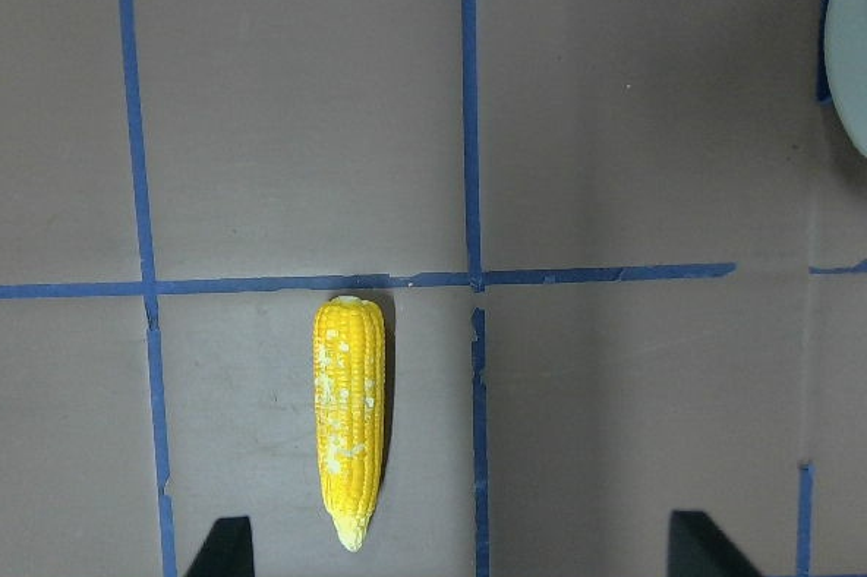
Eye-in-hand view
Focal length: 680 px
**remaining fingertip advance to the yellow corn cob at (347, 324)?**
Around 29.1 cm to go.

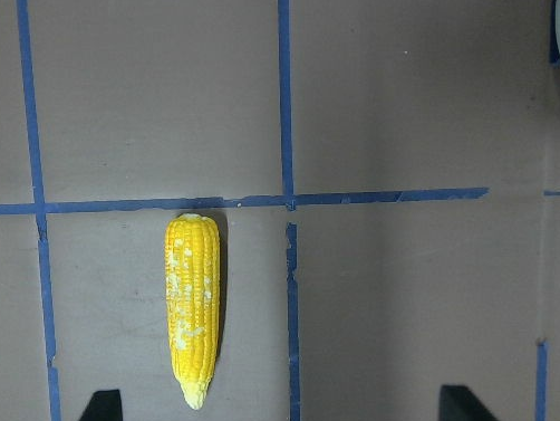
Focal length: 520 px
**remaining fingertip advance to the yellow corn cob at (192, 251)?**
Around 28.6 cm to go.

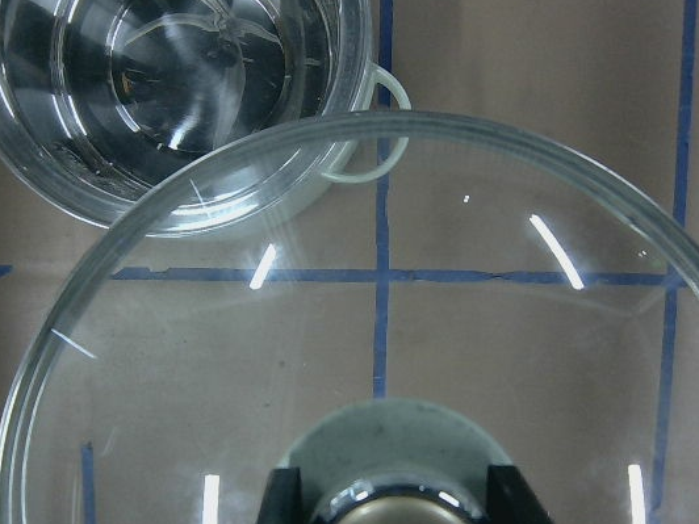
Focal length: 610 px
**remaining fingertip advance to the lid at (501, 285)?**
Around 33.8 cm to go.

